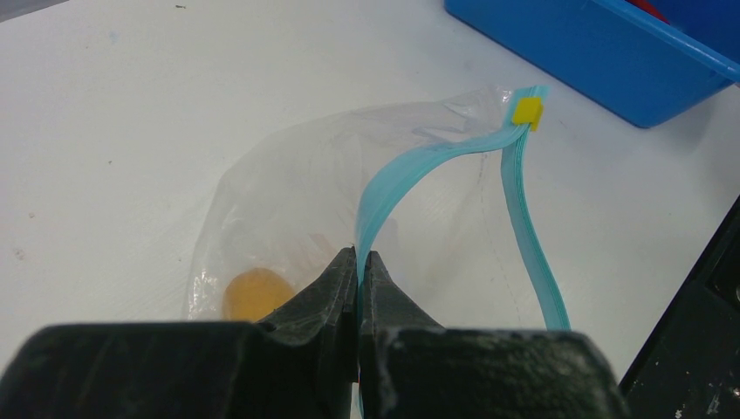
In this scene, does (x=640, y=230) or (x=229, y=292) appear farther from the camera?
(x=640, y=230)

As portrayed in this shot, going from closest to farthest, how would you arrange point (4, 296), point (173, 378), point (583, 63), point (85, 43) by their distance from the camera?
point (173, 378) → point (4, 296) → point (85, 43) → point (583, 63)

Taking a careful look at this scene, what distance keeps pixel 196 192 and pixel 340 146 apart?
0.490ft

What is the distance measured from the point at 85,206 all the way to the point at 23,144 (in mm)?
93

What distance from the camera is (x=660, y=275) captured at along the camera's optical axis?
395mm

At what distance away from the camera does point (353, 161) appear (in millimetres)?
396

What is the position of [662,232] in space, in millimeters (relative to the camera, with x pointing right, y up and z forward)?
(322, -21, 419)

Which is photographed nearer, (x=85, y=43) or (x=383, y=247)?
(x=383, y=247)

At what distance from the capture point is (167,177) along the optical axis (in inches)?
14.20

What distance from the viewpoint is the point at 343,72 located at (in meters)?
0.451

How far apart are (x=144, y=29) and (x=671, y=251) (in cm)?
64.5

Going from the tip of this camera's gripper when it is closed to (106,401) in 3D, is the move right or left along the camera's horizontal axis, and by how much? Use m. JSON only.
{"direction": "left", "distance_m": 0.017}

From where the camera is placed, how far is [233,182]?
1.205 feet

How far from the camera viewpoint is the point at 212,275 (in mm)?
327

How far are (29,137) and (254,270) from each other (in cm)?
25.6

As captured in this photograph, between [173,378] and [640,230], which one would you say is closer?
[173,378]

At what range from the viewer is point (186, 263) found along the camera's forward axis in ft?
1.080

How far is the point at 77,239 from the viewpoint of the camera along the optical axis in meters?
0.324

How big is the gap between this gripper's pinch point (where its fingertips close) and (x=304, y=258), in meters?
0.205

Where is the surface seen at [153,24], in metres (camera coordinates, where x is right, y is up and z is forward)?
(-0.260, 0.222, 0.439)

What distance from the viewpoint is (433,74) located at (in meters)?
0.472

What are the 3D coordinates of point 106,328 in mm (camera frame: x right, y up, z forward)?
(-24, -10, 34)

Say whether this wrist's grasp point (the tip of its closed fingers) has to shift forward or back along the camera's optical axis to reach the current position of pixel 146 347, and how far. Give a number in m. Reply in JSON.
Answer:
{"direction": "back", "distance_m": 0.117}

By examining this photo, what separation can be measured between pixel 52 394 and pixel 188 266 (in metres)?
0.329

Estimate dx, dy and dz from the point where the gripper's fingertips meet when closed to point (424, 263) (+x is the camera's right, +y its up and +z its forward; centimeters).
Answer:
(5.2, -3.0, 21.2)

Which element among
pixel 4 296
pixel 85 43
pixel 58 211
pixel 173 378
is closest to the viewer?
pixel 173 378

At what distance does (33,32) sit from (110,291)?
31.9cm
